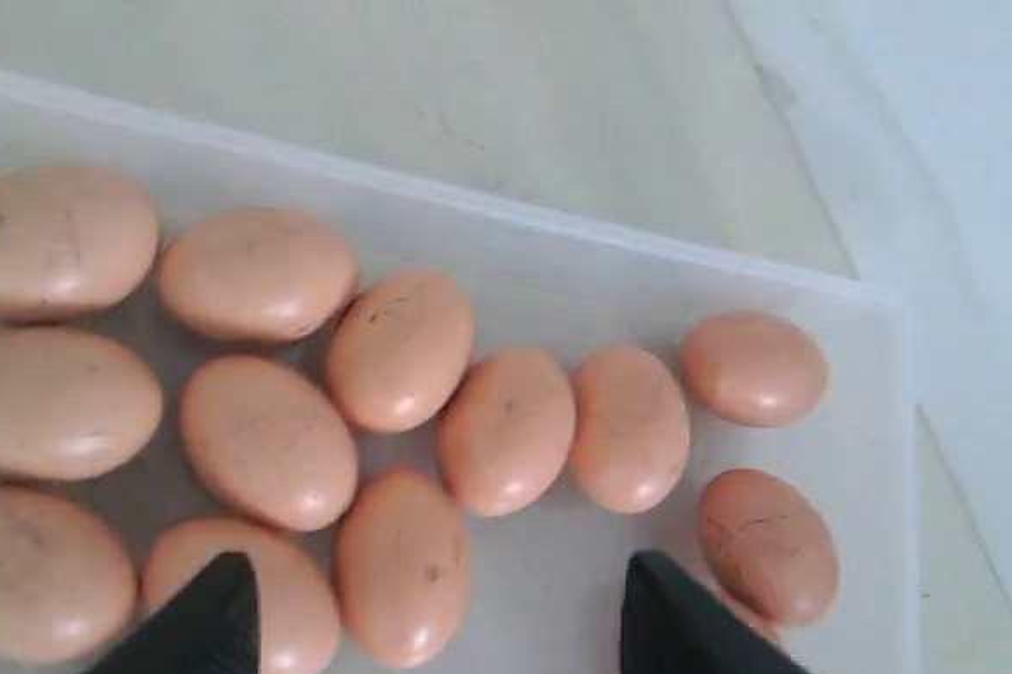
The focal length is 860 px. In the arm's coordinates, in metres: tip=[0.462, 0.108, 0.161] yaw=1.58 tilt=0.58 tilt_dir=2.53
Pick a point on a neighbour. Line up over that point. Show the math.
Neighbour: pixel (291, 594)
Spot straight below the gripper: (288, 541)
Gap right in the image ≈ 0.001 m
Gap up in the image ≈ -0.013 m
Image right, in the arm's axes = (cos(yaw), sin(yaw)) = (cos(1.58), sin(1.58)) = (-0.009, 1.000)
Image up, in the arm's axes = (-sin(yaw), cos(yaw)) = (-1.000, -0.009)
Move = gap right × image right + gap up × image up = 0.001 × (-0.009, 1.000) + (-0.013) × (-1.000, -0.009) = (0.013, 0.001) m
New position = tip + move = (0.462, 0.108) + (0.013, 0.001) = (0.475, 0.109) m
Distance to move = √(0.013² + 0.001²) = 0.013 m
Lined up to begin with (within 0.02 m)? 0.013 < 0.02, so yes
